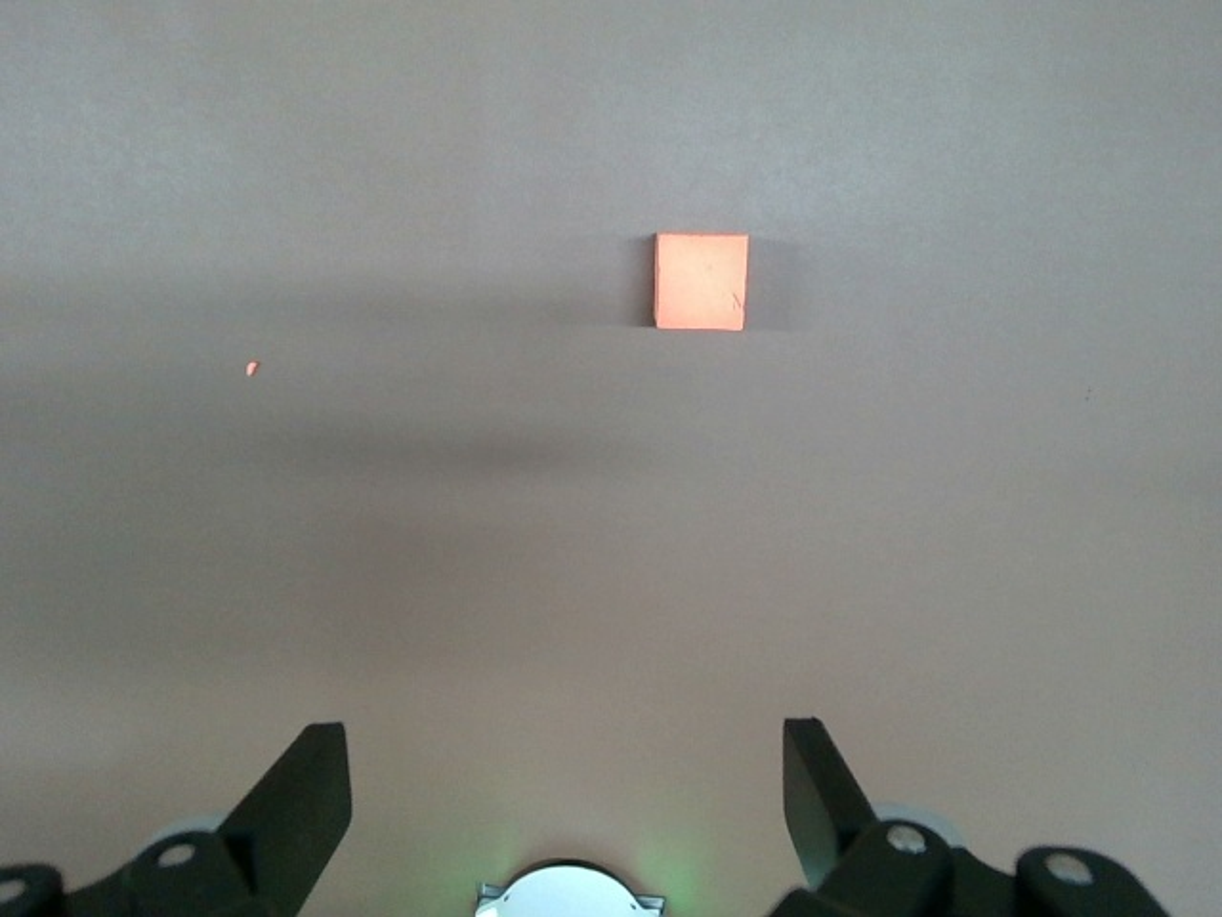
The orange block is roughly 2.4 in across.
